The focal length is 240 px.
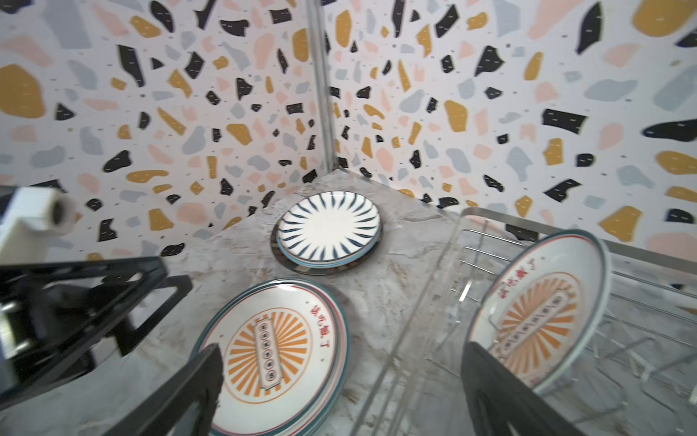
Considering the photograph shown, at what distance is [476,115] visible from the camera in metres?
0.446

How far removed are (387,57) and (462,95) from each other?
179 millimetres

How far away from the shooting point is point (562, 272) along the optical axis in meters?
0.237

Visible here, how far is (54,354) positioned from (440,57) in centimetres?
57.6

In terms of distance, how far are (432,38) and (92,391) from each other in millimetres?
721

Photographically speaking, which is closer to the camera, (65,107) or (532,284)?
(532,284)

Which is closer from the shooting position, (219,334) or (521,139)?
(219,334)

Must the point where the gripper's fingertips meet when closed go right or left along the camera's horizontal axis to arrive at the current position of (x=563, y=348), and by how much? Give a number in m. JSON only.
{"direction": "right", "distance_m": 0.168}

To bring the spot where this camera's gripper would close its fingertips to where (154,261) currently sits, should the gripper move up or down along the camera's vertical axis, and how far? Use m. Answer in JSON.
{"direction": "up", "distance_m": 0.021}

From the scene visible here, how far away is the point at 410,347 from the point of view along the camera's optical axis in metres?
0.324

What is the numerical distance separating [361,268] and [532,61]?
0.400 metres

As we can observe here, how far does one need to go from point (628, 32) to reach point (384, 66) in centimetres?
36.2

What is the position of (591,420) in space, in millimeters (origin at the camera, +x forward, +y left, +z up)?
(252, -258, -198)

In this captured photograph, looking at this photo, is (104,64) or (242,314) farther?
(104,64)

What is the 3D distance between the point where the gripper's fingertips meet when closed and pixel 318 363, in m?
0.231

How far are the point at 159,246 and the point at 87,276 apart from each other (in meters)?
0.471

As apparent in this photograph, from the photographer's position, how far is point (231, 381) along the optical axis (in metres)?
0.291

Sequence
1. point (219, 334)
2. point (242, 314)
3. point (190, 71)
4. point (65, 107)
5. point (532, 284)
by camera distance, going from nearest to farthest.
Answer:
point (532, 284), point (219, 334), point (242, 314), point (65, 107), point (190, 71)

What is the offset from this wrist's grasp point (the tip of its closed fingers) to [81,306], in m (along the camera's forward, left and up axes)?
(0.107, 0.216, -0.019)

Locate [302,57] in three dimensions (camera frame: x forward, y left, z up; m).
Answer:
(0.623, 0.105, 0.378)

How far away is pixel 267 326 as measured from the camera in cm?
34.1

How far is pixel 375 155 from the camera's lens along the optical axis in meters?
0.666

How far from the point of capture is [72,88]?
0.388m

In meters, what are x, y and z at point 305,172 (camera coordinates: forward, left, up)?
(0.756, 0.117, 0.127)

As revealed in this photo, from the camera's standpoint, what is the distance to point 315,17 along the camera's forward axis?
0.586 meters

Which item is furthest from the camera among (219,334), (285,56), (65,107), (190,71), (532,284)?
(285,56)

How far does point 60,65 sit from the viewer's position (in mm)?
372
